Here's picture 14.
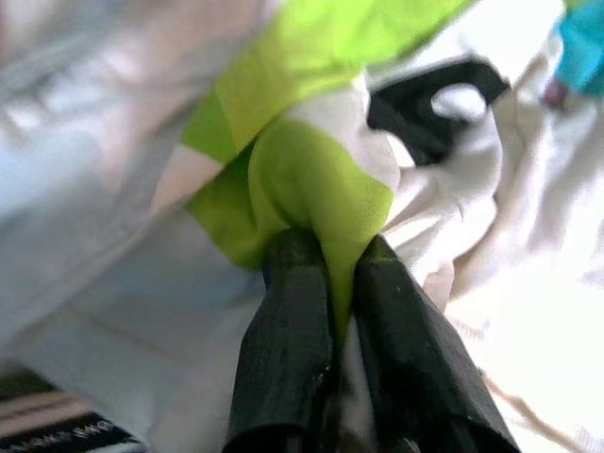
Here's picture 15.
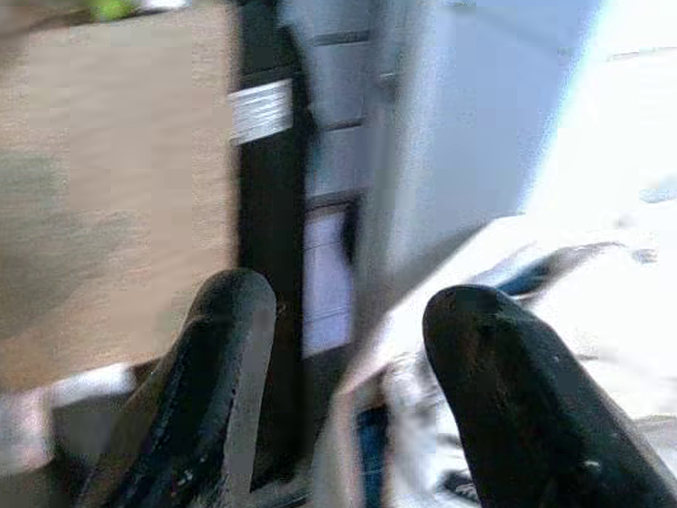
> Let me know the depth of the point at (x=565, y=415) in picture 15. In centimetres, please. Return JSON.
{"estimate_cm": 6.3}
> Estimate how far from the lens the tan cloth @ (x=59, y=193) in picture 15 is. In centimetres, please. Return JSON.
{"estimate_cm": 37.9}
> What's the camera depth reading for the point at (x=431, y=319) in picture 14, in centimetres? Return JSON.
{"estimate_cm": 6.3}
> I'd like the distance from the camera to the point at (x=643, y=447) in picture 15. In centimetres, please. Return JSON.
{"estimate_cm": 6.3}
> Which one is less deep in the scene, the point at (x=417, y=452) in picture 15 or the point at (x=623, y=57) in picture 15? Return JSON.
{"estimate": "point at (x=417, y=452) in picture 15"}
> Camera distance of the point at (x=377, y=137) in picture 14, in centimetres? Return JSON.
{"estimate_cm": 10.7}
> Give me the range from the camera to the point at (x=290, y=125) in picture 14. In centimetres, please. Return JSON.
{"estimate_cm": 8.8}
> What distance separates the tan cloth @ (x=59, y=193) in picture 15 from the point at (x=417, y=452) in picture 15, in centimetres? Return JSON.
{"estimate_cm": 31.9}
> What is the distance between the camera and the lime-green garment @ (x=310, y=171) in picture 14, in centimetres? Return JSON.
{"estimate_cm": 8.3}
